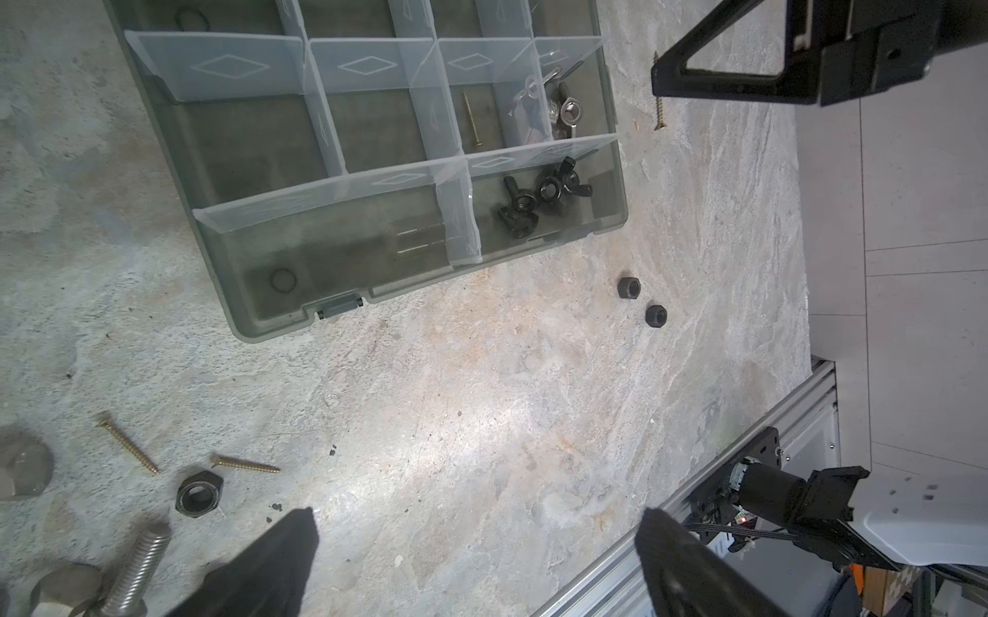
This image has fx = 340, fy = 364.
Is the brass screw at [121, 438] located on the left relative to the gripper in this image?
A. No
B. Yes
B. Yes
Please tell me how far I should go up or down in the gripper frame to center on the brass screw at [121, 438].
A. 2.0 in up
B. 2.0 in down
B. 2.0 in down
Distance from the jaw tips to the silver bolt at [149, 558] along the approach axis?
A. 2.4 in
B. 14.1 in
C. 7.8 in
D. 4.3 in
A. 2.4 in
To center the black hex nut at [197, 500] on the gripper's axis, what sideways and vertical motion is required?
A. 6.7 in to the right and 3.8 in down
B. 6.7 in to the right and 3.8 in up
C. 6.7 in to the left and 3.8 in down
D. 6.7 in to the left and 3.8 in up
C. 6.7 in to the left and 3.8 in down
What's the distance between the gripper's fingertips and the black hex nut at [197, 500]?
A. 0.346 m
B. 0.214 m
B. 0.214 m
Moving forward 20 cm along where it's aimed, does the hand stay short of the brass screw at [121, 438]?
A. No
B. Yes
A. No
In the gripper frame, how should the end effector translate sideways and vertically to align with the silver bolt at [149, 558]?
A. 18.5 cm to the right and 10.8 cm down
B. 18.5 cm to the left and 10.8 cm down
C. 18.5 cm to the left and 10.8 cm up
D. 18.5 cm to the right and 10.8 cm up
B. 18.5 cm to the left and 10.8 cm down
